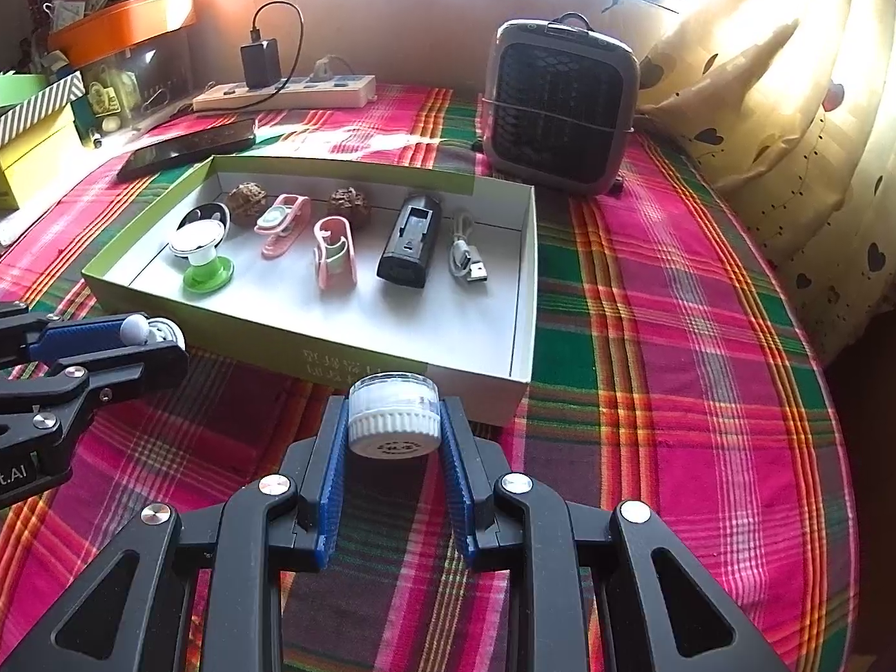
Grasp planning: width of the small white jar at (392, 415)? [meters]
Looks like 0.026 m.

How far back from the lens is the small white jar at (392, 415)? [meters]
I'd say 0.102 m.

